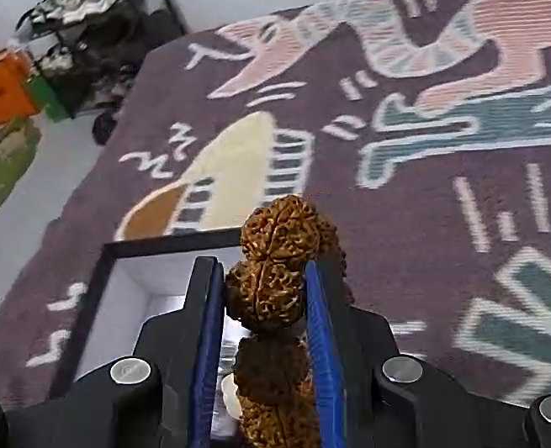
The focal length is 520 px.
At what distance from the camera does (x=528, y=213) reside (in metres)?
0.282

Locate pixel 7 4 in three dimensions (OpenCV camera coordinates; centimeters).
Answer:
(-122.3, -95.7, 197.3)

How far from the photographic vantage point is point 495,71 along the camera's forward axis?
0.369 m

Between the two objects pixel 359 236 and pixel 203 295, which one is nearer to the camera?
pixel 203 295

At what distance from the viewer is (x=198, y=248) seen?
28.6cm

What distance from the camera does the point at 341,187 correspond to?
0.348 m

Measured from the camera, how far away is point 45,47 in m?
1.939

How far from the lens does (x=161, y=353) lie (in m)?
0.089

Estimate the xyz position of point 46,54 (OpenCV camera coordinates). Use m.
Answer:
(-0.958, -0.683, 1.927)

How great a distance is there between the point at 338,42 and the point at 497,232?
256mm

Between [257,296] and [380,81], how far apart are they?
13.01 inches

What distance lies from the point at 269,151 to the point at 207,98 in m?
0.118

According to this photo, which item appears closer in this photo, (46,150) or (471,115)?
(471,115)

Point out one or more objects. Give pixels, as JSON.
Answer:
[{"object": "brown seed-bead bracelet", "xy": [278, 294]}]

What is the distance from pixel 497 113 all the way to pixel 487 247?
11.6 cm

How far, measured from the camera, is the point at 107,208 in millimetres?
410

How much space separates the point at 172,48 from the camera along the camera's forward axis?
0.530 metres

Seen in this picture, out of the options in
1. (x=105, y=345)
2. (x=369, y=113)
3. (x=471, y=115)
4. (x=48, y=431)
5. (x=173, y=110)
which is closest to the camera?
(x=48, y=431)
